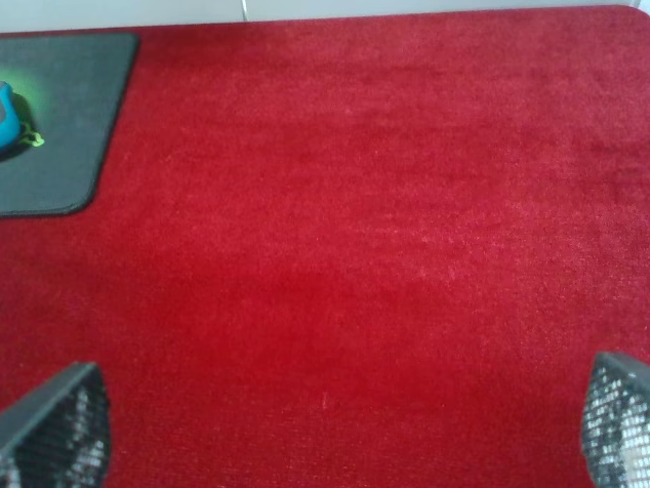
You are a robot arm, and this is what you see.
Tell which is farther away: the surface at x=40, y=338 or the surface at x=239, y=125.
A) the surface at x=40, y=338
B) the surface at x=239, y=125
B

How much distance lies between the surface at x=239, y=125 and the surface at x=108, y=161, point to point?
A) 11.5 cm
B) 51.5 cm
C) 109.0 cm
D) 24.3 cm
A

Find the distance between the surface at x=260, y=419 and the camera.
A) 17.6 cm
B) 37.4 cm
B

what is distance of the surface at x=361, y=39 to the camera
A) 87.8 cm
B) 61.3 cm
B

